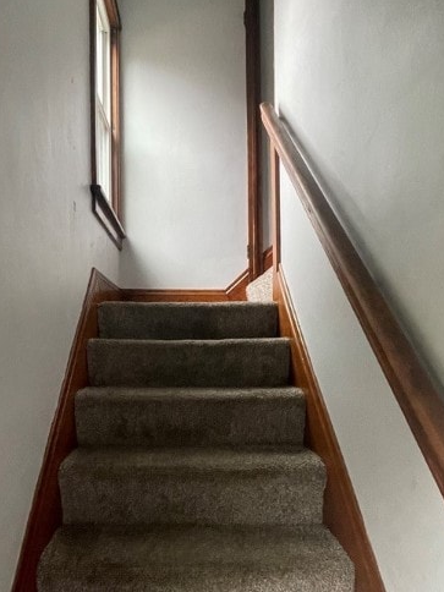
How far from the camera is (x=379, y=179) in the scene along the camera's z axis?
118cm

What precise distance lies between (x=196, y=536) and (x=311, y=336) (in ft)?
2.54

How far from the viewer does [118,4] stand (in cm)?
321

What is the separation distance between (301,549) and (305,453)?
0.32 m

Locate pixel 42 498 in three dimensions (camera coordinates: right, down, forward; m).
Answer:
(-0.48, 0.54, 1.16)

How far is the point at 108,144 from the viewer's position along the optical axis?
9.91 feet

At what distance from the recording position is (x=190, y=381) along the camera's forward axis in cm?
182

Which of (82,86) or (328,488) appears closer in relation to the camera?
(328,488)

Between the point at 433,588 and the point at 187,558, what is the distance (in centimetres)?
58

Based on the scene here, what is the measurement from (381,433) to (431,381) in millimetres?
289

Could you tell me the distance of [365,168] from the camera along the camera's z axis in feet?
4.18

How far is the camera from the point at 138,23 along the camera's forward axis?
3253mm

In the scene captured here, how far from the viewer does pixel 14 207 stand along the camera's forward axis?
113cm

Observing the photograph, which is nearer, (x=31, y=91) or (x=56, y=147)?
(x=31, y=91)

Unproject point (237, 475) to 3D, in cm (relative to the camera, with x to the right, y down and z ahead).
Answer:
(5, 53, 134)

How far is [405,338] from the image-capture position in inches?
37.1

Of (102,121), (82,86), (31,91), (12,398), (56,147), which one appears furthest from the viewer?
(102,121)

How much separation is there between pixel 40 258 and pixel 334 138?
958 millimetres

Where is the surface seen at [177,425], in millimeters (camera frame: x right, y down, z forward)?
(-152, 442, 1545)

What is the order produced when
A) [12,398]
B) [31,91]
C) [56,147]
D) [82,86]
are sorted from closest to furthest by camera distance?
[12,398], [31,91], [56,147], [82,86]

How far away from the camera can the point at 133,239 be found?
3.13 m

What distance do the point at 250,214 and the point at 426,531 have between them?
8.20 feet

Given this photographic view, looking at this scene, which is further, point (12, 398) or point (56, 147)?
point (56, 147)
